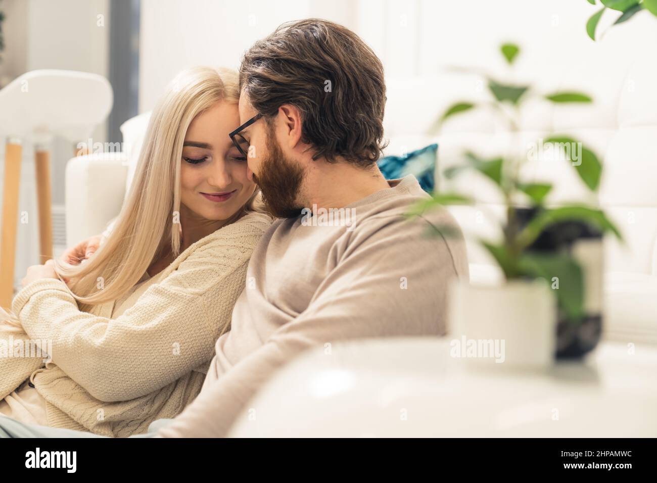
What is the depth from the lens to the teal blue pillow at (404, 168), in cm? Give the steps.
Edge pixels: (377, 163), (436, 163)
Actual size across the line of sight ≈ 17.0 cm
Apparent size = 436 - 377 = 59 px
Focal length ≈ 690 px
Distance = focal length · actual size / apparent size = 690 · 17.0 / 59 = 198.8 cm
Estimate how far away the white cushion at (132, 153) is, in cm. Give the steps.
Edge pixels: (148, 112), (126, 194)
Actual size across the line of sight ≈ 29.0 cm
Apparent size = √((148 - 126)² + (194 - 112)²) = 85 px
Distance = focal length · actual size / apparent size = 690 · 29.0 / 85 = 235.4 cm
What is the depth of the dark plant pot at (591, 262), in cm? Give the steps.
Edge pixels: (535, 208), (578, 361)
Actual size across the line of sight ≈ 13.6 cm
Apparent size = √((578 - 535)² + (361 - 208)²) = 159 px
Distance = focal length · actual size / apparent size = 690 · 13.6 / 159 = 59.0 cm
